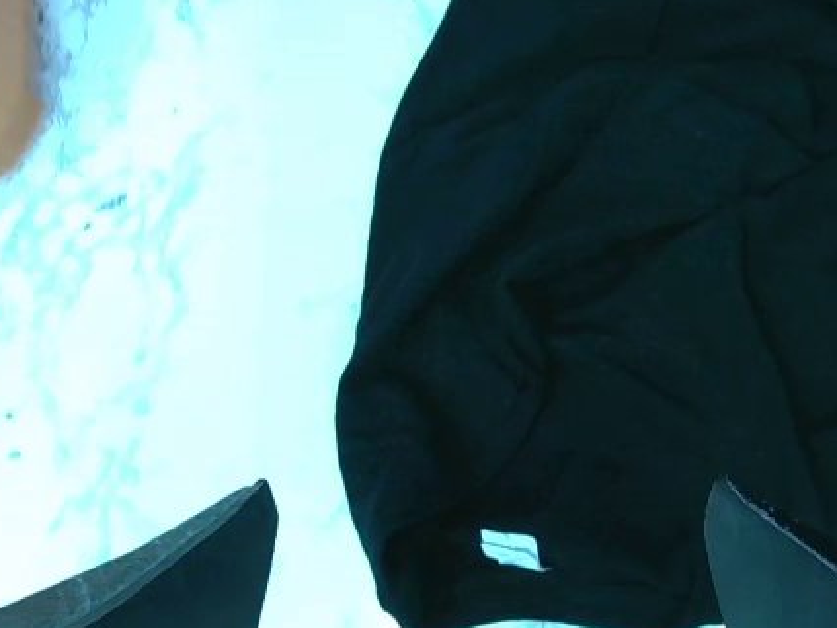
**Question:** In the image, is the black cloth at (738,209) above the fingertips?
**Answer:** yes

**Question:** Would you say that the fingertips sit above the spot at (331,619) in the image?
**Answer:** yes

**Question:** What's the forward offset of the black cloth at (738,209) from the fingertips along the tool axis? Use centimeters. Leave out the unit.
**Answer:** 22.4

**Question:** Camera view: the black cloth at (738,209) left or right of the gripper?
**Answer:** right

